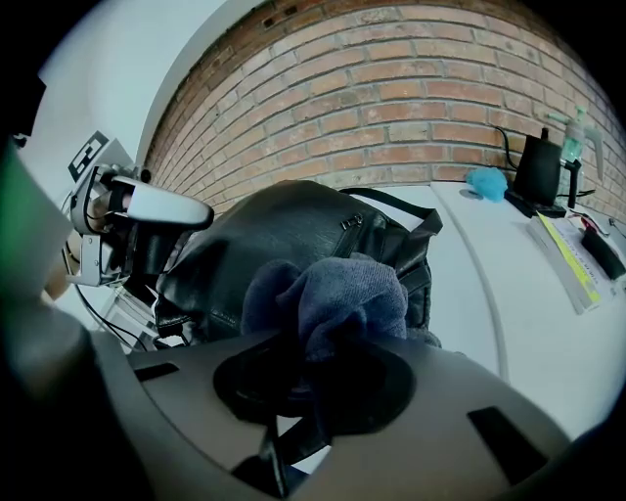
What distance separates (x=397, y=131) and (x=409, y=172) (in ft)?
0.41

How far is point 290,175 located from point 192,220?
0.48 m

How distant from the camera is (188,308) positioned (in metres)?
0.12

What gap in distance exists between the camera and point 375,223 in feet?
0.66

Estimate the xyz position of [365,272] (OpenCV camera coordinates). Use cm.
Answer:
(3.1, 1.2, 8.6)

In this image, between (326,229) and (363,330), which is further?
(326,229)

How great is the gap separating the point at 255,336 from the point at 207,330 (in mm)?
86

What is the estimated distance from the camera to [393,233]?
7.35 inches

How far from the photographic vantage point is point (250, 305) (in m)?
0.10

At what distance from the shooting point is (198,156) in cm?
57.2

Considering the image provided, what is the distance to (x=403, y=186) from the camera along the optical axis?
0.40 metres

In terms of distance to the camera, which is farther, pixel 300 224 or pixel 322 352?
pixel 300 224

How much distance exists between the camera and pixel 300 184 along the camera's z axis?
0.22 m

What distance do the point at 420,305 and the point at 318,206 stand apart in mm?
163

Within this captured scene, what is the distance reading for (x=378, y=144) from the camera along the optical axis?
1.143 ft

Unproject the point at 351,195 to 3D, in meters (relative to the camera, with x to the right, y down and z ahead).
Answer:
(0.116, -0.175, 0.427)

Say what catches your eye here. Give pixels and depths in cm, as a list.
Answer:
- backpack (285, 236): 16.5 cm
- bunched dark blue cloth (342, 295): 8.2 cm

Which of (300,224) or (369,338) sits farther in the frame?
(300,224)
